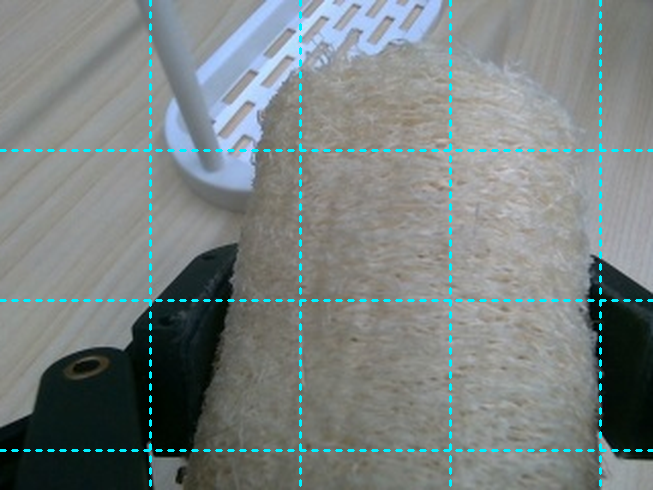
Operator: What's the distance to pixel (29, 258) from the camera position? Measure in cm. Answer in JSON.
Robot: {"value_cm": 15.9}
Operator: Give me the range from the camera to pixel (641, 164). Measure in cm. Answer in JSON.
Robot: {"value_cm": 17.7}
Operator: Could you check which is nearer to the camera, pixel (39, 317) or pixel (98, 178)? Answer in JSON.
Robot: {"value": "pixel (39, 317)"}
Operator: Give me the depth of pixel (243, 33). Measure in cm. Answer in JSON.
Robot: {"value_cm": 18.7}
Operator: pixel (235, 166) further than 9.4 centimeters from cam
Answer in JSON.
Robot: {"value": true}
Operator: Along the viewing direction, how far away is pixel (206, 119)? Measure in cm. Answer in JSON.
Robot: {"value_cm": 13.6}
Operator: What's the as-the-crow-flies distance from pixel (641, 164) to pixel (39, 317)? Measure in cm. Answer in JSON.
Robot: {"value_cm": 23.6}
